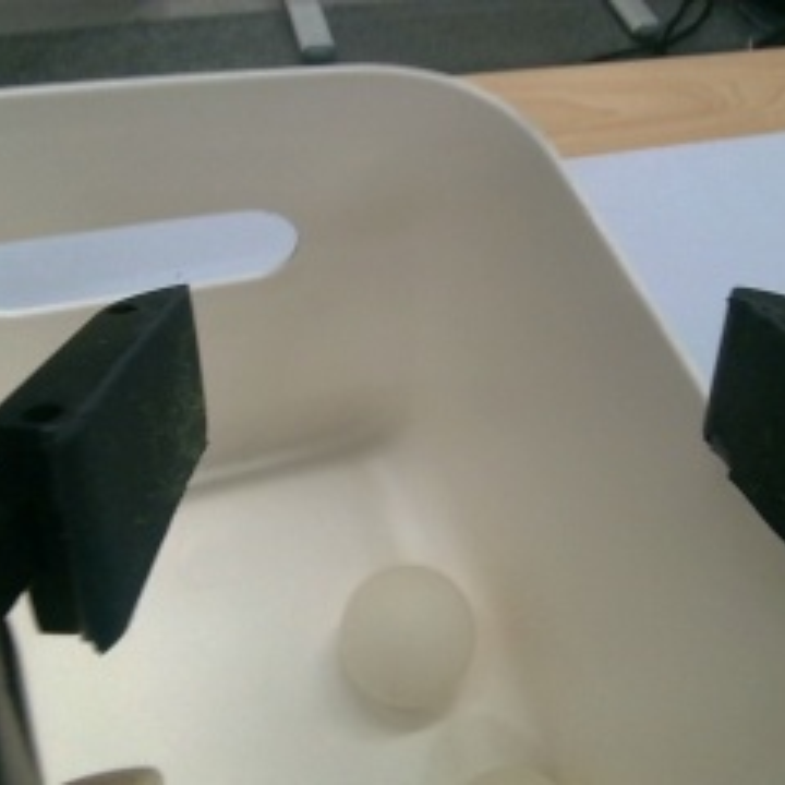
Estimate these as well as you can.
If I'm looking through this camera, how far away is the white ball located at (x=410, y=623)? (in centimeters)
Approx. 23.6 centimeters

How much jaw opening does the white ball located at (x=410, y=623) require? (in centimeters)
Approx. 4.3 centimeters

